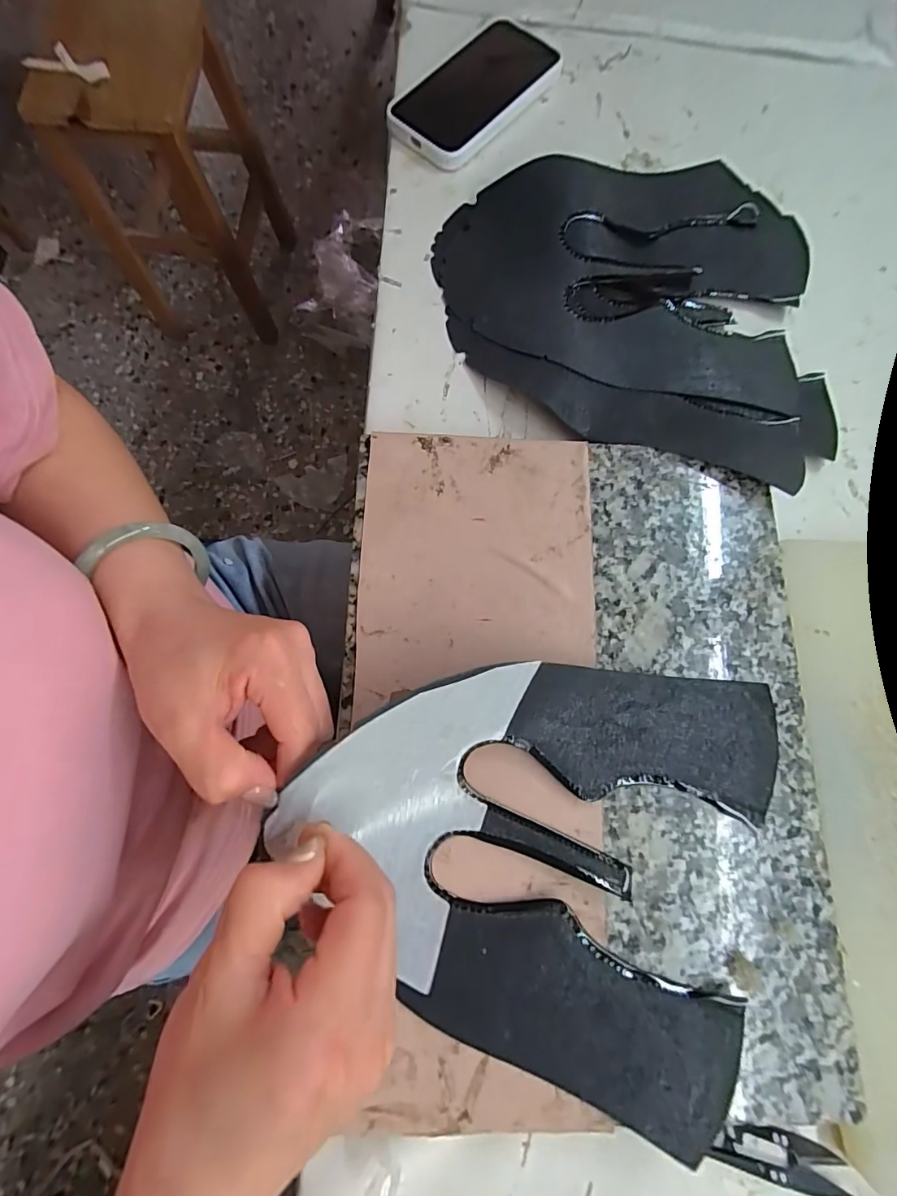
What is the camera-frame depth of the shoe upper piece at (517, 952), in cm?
23.0
